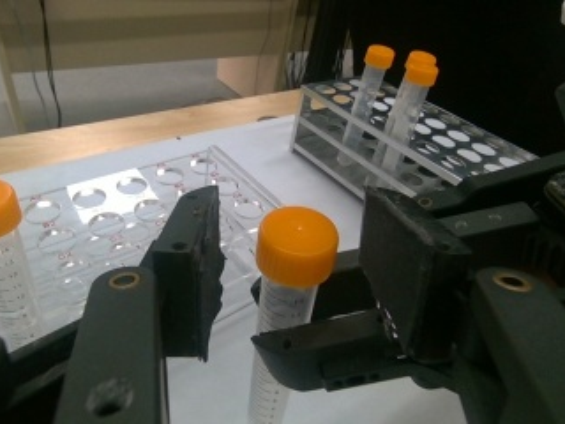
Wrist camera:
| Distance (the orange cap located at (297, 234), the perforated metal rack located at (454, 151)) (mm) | 255 |
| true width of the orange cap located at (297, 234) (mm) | 19 |
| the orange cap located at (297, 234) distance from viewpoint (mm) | 98 |
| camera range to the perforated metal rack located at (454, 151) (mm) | 299 |
